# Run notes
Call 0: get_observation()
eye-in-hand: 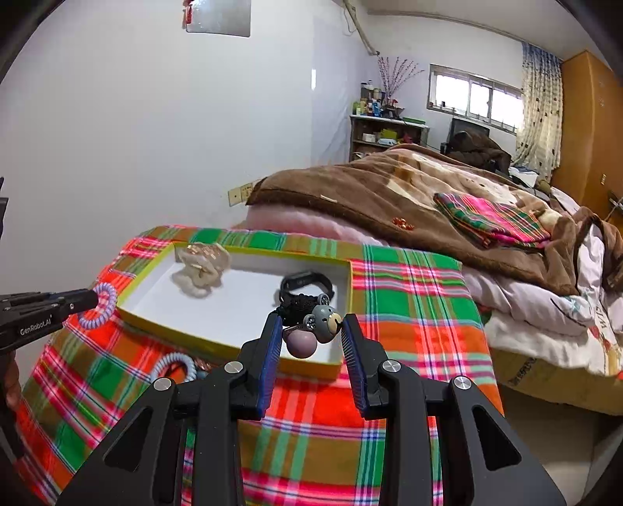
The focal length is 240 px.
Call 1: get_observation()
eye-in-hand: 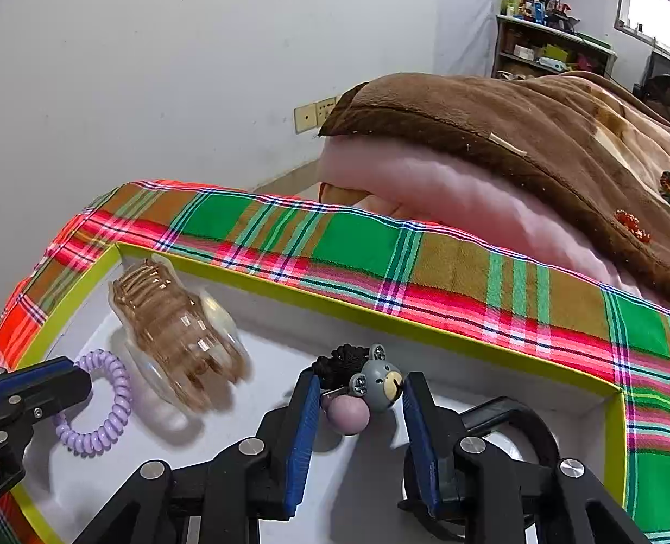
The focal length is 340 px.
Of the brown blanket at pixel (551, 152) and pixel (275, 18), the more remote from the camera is pixel (275, 18).
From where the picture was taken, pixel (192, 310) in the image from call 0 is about 0.27 m away.
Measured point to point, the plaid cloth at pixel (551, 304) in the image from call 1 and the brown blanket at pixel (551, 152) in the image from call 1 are 0.22 m apart.
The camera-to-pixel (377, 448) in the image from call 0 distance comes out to 0.15 m.
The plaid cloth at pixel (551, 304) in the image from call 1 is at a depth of 0.16 m.
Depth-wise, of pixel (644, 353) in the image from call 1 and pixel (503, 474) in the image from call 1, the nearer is pixel (503, 474) in the image from call 1.
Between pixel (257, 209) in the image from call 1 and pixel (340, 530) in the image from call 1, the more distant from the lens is pixel (257, 209) in the image from call 1.
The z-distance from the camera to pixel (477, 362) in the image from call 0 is 0.20 m.
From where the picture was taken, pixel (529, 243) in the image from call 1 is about 0.26 m away.
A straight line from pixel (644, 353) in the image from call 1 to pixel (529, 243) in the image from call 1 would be 0.15 m long.
